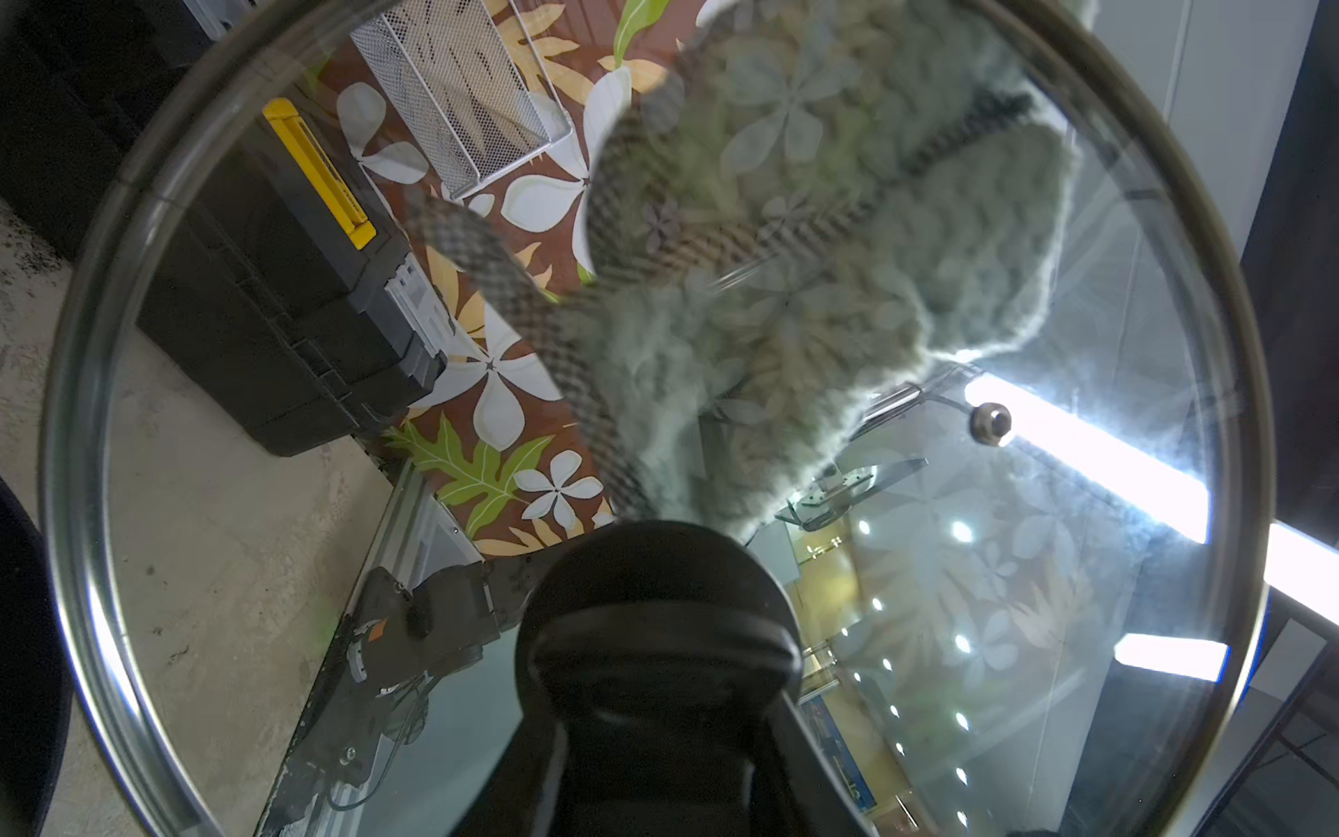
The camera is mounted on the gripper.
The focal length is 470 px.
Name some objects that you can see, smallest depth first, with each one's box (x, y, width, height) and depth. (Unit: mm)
black plastic toolbox: [139, 116, 305, 339], 397 mm
white metal mesh basket: [352, 0, 220, 199], 526 mm

